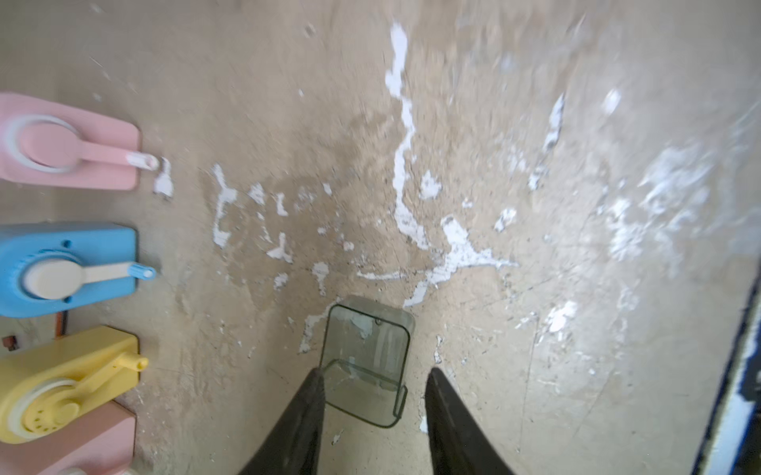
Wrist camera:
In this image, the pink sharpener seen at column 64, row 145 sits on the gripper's left.
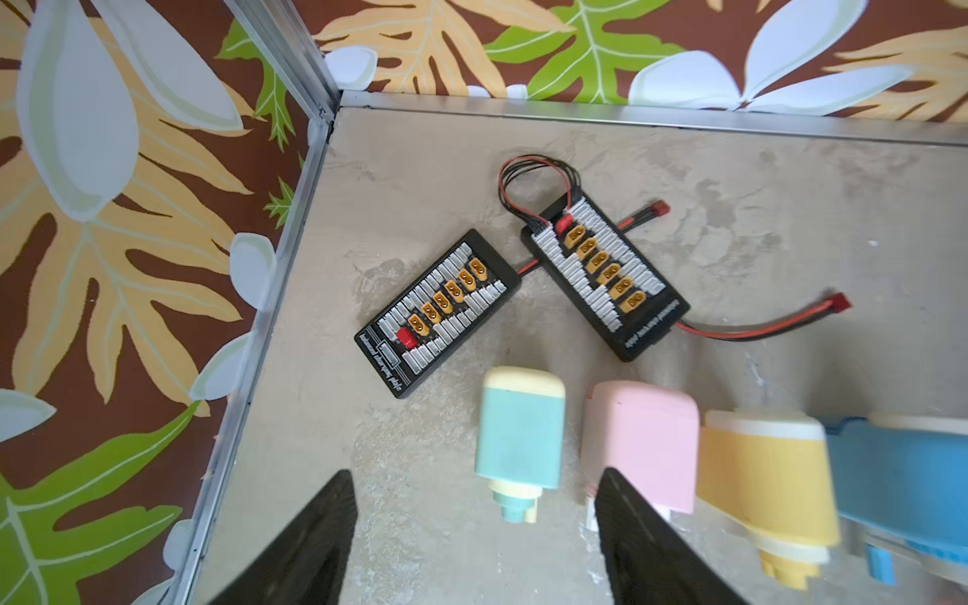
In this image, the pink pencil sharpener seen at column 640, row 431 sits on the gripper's right.
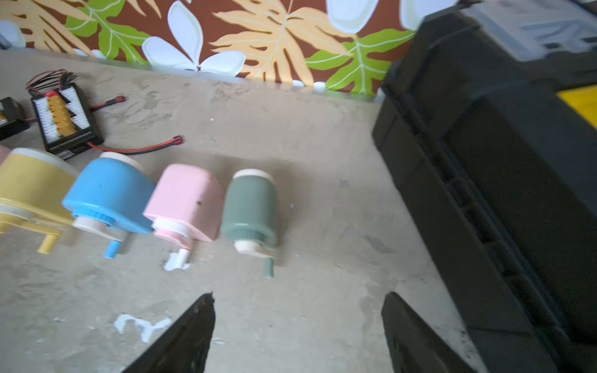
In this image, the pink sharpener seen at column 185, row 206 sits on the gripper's left.
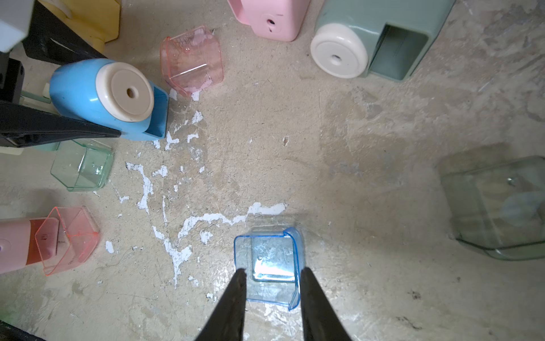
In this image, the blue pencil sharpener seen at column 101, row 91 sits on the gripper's left.
